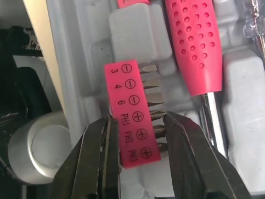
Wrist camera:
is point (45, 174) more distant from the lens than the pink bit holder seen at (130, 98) yes
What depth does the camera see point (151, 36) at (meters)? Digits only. 0.105
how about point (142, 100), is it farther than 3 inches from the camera yes
